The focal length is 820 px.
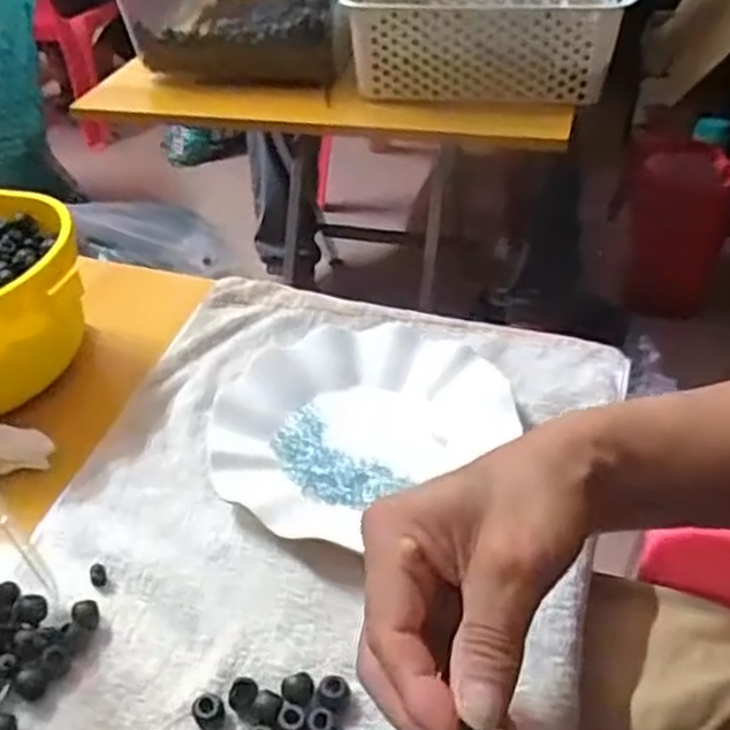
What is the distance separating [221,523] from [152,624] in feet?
0.23

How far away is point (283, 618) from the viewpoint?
0.42 m

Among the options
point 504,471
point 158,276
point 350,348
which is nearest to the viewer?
point 504,471

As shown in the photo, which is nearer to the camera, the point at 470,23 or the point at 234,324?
the point at 234,324

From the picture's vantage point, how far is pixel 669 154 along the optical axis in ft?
4.75

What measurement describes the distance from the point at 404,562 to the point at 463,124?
70.1 cm

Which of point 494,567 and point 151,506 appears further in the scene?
point 151,506

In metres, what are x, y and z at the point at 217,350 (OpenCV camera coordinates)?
(-0.109, -0.011, 0.588)

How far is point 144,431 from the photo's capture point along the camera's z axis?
53.4cm

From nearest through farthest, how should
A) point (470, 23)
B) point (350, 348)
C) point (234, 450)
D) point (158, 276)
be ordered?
1. point (234, 450)
2. point (350, 348)
3. point (158, 276)
4. point (470, 23)

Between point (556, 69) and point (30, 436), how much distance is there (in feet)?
2.26

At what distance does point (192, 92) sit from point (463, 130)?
353mm

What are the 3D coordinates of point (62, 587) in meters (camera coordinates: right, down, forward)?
(-0.167, 0.122, 0.438)

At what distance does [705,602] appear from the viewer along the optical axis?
48.6 cm

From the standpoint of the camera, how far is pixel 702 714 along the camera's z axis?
0.42 m

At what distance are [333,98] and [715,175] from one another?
79.8 centimetres

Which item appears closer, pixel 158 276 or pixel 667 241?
pixel 158 276

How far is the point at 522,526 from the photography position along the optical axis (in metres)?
0.32

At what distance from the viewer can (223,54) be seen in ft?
3.31

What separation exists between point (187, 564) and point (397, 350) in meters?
0.21

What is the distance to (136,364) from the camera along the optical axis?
2.087 feet

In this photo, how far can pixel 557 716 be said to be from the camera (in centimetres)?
38.4

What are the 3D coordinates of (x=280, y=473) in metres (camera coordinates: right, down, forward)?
(-0.052, 0.065, 0.488)
